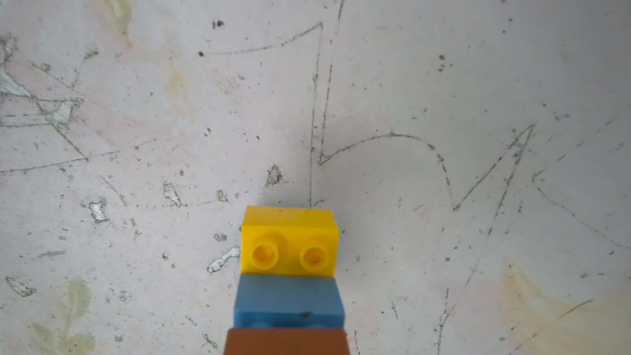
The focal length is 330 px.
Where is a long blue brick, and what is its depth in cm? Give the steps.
Position in the image: (277, 301)
Endpoints: (235, 300), (341, 301)
Size in the image = sqrt((341 - 235)^2 + (301 - 300)^2) = 106 px
True size ≈ 3.2 cm
Distance from the camera = focal length * true size / size in the image = 330 * 3.2 / 106 = 10.0 cm
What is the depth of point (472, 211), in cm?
16.6
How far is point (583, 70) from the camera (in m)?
0.148
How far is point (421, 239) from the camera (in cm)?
17.1
